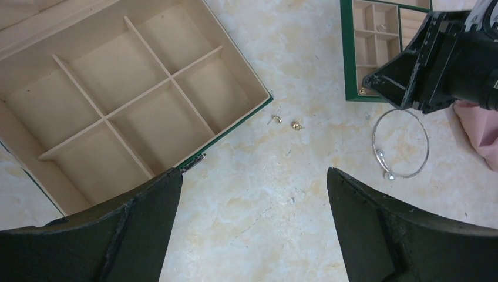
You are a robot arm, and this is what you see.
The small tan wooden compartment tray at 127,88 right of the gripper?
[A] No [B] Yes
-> A
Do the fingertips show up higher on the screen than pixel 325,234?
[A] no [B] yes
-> B
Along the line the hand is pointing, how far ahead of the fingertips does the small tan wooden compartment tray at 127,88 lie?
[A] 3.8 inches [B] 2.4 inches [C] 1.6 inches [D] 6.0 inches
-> D
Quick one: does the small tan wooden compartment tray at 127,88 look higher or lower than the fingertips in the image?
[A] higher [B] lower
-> A
